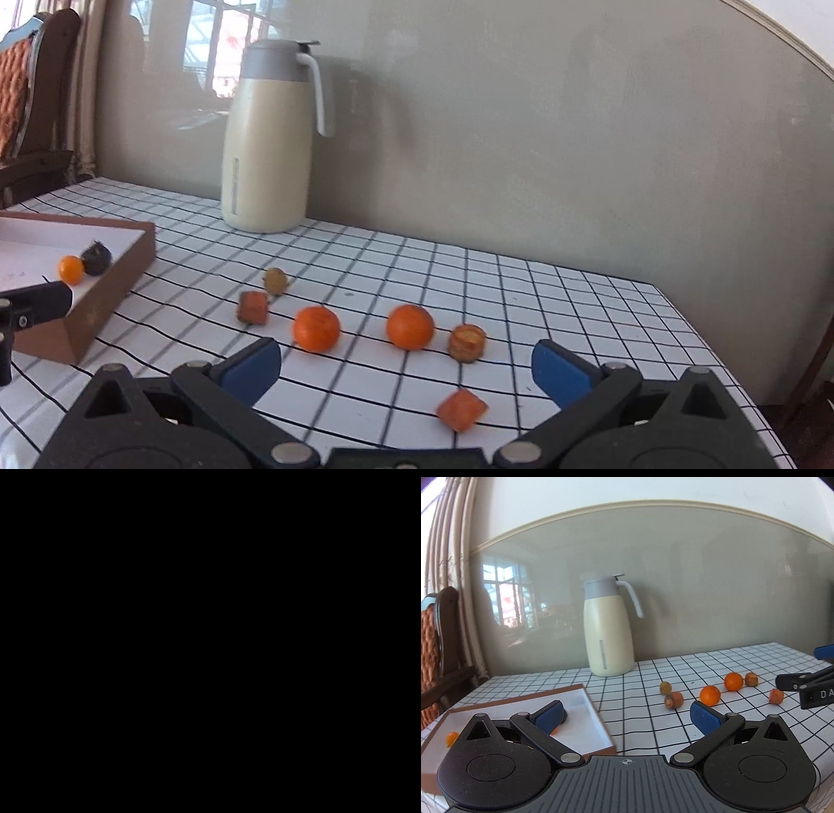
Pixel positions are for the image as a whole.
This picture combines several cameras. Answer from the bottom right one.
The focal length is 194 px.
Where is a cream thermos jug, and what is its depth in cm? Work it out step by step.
Location: (607, 630)
Endpoints: (611, 574), (616, 675)
Size in pixels = √((616 - 611)² + (675 - 574)²) = 101 px
Real size ≈ 28.1 cm
Distance from the camera = focal length · real size / size in pixels = 194 · 28.1 / 101 = 54.0 cm
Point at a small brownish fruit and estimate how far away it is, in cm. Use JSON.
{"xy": [665, 688], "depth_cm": 39.5}
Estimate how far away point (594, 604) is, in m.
0.505
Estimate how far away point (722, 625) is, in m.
0.657
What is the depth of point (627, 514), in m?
0.555
